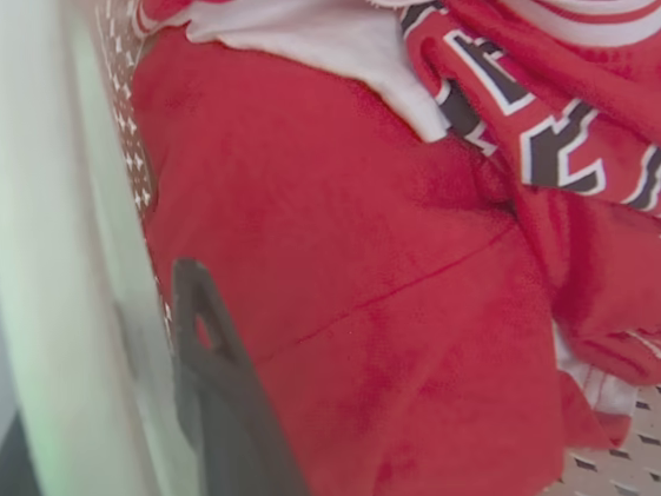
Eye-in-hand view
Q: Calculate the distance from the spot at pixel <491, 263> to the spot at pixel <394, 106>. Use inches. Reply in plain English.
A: 2.7 inches or so.
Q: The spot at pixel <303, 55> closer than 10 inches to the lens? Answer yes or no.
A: yes
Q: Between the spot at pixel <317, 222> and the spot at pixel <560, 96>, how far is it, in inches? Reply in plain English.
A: Estimated: 3.9 inches.
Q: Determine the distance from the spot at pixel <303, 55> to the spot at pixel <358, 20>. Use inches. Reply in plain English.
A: Best guess: 0.9 inches.
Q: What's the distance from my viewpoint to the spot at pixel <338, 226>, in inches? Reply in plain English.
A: Its depth is about 8.6 inches.
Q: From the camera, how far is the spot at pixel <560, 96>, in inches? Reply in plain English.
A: 9.3 inches.
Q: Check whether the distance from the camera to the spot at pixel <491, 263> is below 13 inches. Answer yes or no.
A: yes
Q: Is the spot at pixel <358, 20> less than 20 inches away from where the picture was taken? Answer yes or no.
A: yes
